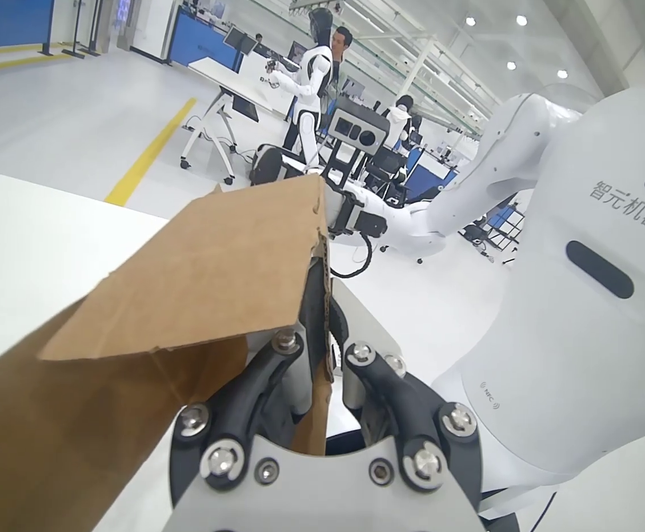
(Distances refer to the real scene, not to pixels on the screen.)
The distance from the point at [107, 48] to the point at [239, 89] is 3.5 metres.
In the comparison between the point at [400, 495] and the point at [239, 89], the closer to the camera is the point at [400, 495].
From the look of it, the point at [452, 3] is 4.8 metres from the camera.
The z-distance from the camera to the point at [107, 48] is 3.7 metres.
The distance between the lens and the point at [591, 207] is 0.2 metres.
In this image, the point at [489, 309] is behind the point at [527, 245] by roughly 2.8 metres.
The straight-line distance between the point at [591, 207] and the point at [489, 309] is 3.4 metres.
